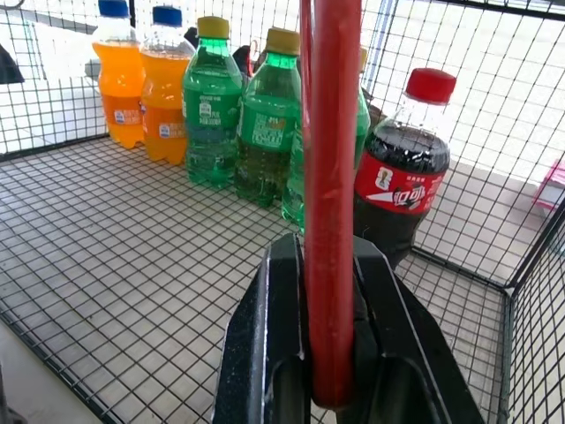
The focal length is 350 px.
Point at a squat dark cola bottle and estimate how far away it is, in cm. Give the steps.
Location: (404, 159)
Edge pixels: (365, 145), (441, 180)
Apparent size = √((441 − 365)² + (180 − 145)²) = 84 px
Actual size ≈ 5.8 cm
Distance from the camera = focal length × actual size / apparent size = 350 × 5.8 / 84 = 24.2 cm
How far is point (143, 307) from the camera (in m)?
0.232
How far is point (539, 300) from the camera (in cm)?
28.5
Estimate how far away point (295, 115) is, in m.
0.305
